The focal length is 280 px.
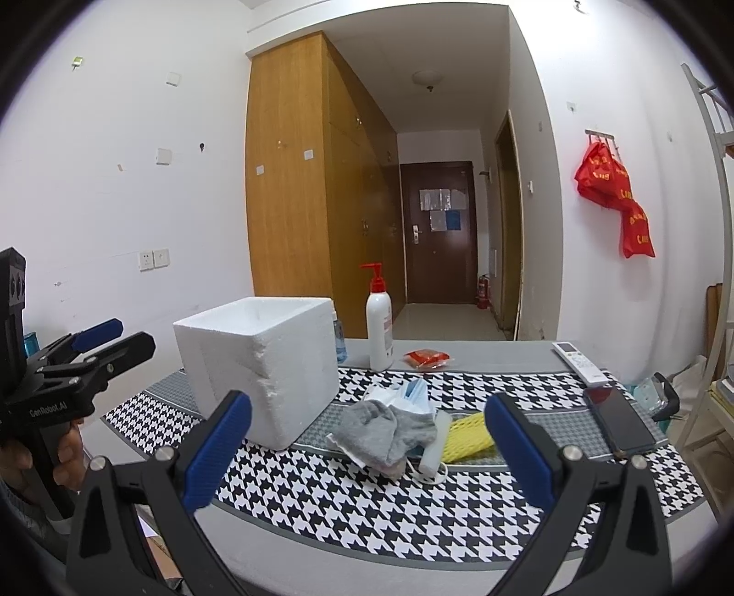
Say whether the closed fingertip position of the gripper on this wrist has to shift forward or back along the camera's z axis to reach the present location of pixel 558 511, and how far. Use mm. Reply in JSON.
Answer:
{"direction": "back", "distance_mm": 87}

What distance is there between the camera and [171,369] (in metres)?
1.152

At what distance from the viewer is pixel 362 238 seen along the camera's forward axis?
2166 mm

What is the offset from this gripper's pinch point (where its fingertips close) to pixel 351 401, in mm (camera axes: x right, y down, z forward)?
(-27, 106, 304)

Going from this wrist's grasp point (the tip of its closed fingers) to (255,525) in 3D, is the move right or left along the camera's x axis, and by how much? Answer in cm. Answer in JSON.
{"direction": "left", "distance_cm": 11.1}

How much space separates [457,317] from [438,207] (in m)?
1.574

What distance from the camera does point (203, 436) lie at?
75 mm

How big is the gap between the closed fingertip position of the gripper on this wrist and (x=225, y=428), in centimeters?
6.9

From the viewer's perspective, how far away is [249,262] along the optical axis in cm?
176.0

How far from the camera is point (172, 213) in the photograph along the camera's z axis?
1.112 m

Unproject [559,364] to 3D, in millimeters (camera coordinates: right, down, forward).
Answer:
(388, 105, 464)

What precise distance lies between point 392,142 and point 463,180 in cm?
110.6

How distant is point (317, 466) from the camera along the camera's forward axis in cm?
29.4

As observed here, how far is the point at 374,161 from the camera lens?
96.91 inches

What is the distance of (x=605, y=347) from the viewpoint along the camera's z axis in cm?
113.9

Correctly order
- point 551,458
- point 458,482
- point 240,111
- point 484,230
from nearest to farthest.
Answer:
point 551,458 → point 458,482 → point 240,111 → point 484,230

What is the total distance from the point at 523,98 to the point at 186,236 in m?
2.225

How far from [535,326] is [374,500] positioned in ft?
5.826

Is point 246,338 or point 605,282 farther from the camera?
point 605,282

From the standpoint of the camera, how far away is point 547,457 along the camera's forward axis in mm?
62

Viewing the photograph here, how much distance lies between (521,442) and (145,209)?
1495 millimetres

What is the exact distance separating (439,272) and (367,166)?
2.074 m

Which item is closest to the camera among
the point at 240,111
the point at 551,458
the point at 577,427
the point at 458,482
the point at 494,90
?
the point at 551,458

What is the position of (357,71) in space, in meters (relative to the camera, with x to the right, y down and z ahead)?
(-0.088, -2.167, 1.841)

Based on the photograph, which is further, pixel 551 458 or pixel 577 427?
pixel 577 427

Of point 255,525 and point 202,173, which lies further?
point 202,173

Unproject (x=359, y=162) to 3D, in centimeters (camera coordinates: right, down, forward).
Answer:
(-6.1, -122.5, 206.6)
